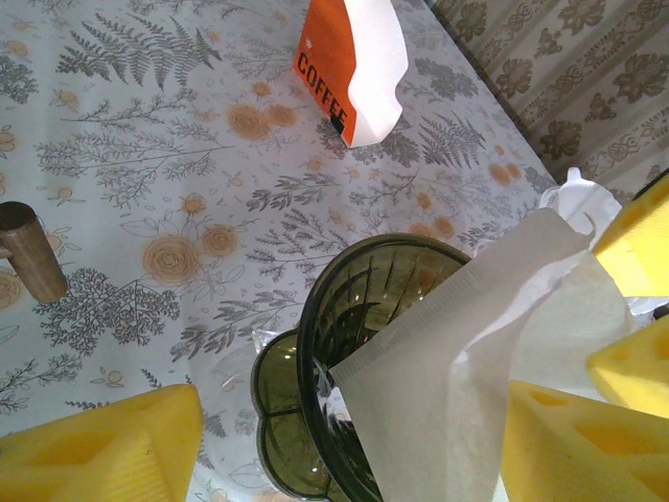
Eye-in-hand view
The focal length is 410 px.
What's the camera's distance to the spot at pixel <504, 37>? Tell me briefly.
72.1 cm or so.
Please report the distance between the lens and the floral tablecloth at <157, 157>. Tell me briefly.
34.3 cm, roughly.
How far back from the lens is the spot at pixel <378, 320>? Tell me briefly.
Looks like 18.1 cm.
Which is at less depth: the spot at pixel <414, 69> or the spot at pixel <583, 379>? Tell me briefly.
That would be the spot at pixel <583, 379>.
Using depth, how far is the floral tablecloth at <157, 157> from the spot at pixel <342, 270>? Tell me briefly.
approx 26.7 cm
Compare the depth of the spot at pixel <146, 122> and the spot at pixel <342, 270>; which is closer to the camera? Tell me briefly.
That would be the spot at pixel <342, 270>.
